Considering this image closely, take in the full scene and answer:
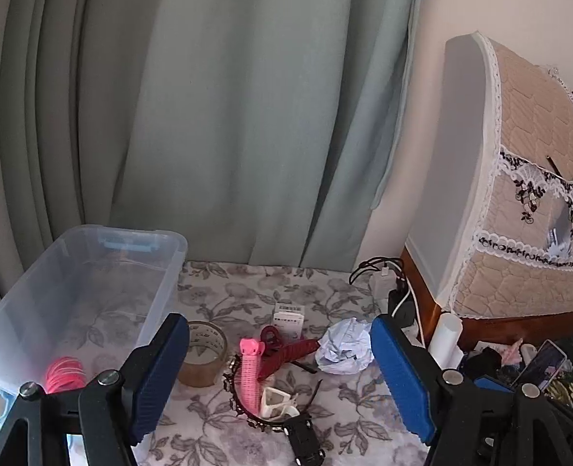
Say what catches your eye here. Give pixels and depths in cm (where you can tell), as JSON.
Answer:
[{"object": "pink hair clip", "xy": [253, 372], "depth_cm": 34.9}, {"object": "small white box", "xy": [289, 319], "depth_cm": 42.3}, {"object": "black toy car", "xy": [306, 440], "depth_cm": 28.8}, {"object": "pink coil", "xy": [64, 374], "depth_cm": 26.6}, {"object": "cloth-covered appliance", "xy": [545, 198]}, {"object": "tape roll", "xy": [205, 360]}]

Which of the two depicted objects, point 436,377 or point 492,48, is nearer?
point 436,377

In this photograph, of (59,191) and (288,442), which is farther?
(59,191)

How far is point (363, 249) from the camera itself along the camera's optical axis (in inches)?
25.79

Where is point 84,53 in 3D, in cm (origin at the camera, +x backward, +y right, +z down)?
(-34.9, -34.0, -31.0)

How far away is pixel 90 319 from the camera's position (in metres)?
0.417

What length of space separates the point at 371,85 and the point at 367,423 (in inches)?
19.84

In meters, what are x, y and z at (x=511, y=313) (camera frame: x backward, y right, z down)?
(-0.460, 0.462, 0.160)

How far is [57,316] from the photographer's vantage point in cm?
33.5

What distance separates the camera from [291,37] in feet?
1.273

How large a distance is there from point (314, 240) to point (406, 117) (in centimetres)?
30.8

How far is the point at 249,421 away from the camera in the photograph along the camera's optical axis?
30.6 centimetres

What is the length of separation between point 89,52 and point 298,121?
38.7cm

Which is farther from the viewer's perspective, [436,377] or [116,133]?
[116,133]

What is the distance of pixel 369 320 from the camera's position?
53.1 cm

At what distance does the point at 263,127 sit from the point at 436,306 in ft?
1.405

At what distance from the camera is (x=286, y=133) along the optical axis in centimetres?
46.5

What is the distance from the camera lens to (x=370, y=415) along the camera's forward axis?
34.8 cm
